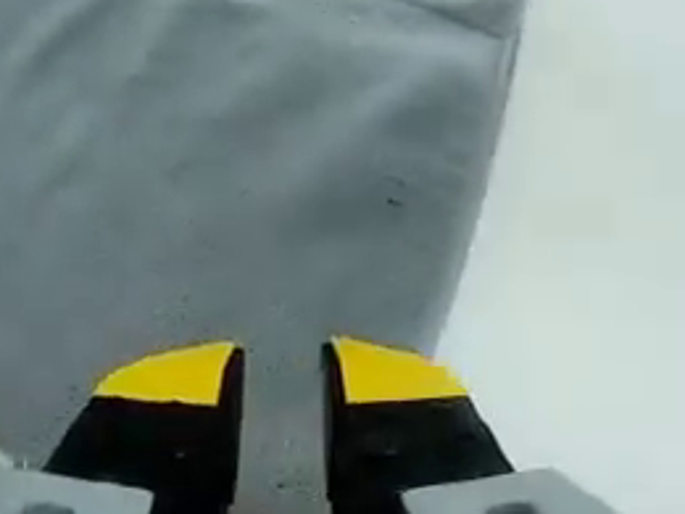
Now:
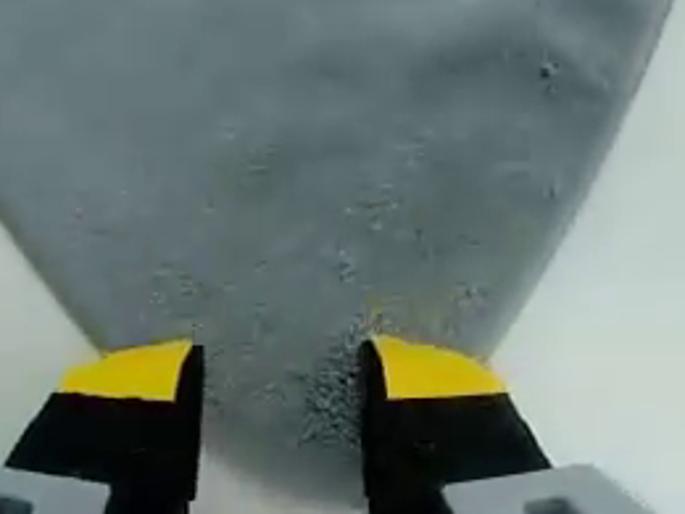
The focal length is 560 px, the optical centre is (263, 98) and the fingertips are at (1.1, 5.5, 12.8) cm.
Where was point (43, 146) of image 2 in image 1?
out of view
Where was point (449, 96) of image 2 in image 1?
[314, 238]
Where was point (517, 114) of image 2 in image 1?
[377, 236]
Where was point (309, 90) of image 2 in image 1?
[192, 260]
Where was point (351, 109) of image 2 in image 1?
[232, 268]
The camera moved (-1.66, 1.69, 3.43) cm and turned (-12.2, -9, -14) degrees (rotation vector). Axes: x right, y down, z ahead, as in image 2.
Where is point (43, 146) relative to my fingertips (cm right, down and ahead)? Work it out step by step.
In image 1: out of view, so can't triangulate
Estimated depth ~ 16.4 cm
Right of the camera ~ -6.8 cm
Down from the camera ~ 1.5 cm
From the fingertips = (right, down, depth) - fingertips = (-6.8, 1.5, 16.4) - (1.1, 5.5, 12.8) = (-7.9, -4.0, 3.6) cm
Would closing now pinch that exact spot? no
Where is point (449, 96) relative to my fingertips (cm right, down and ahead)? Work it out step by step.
In image 1: (314, 238)
Lens distortion: too large to triangulate
Estimated depth ~ 17.2 cm
Right of the camera ~ 5.9 cm
Down from the camera ~ -0.1 cm
From the fingertips = (right, down, depth) - fingertips = (5.9, -0.1, 17.2) - (1.1, 5.5, 12.8) = (4.8, -5.6, 4.4) cm
Would closing now pinch that exact spot? no
